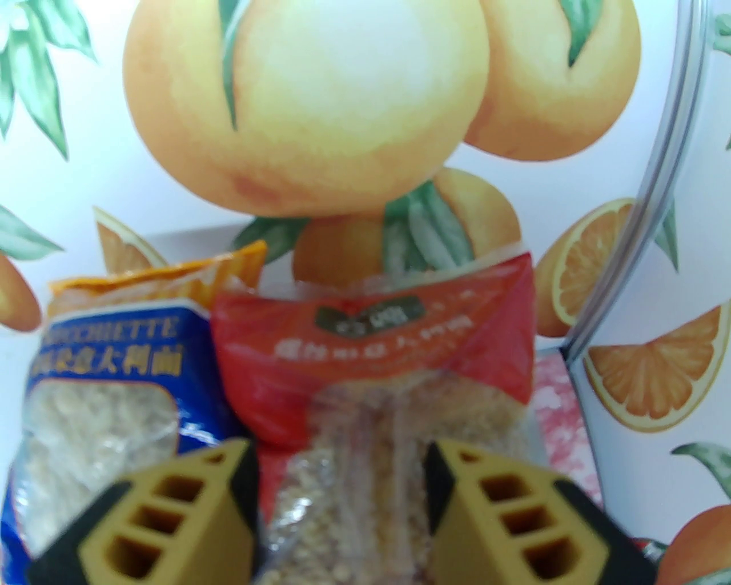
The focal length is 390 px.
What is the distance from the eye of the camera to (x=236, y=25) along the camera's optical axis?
0.235 m

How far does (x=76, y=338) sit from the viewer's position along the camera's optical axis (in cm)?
17.5

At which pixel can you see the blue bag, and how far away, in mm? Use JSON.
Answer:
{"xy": [113, 366], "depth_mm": 162}

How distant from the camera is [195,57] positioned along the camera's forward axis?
0.823ft

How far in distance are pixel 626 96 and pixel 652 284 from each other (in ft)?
0.823

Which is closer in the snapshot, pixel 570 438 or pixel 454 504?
pixel 454 504

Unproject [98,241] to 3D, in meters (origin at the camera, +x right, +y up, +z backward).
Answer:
(-0.293, 0.043, -0.386)

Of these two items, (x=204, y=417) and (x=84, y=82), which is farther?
(x=84, y=82)

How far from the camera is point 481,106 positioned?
0.290 meters

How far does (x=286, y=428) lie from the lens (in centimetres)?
15.0

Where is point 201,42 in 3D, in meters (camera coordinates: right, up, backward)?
(-0.111, 0.186, -0.242)

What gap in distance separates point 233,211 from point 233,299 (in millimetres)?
207

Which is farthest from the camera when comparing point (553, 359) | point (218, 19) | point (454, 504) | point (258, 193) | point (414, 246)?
point (553, 359)

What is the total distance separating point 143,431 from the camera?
0.146 meters

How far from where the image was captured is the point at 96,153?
303 millimetres

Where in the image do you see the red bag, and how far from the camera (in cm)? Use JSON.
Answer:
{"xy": [372, 348], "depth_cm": 14.8}

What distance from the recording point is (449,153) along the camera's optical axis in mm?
325

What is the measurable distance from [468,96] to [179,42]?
0.244 meters

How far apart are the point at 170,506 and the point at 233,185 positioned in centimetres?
32.6
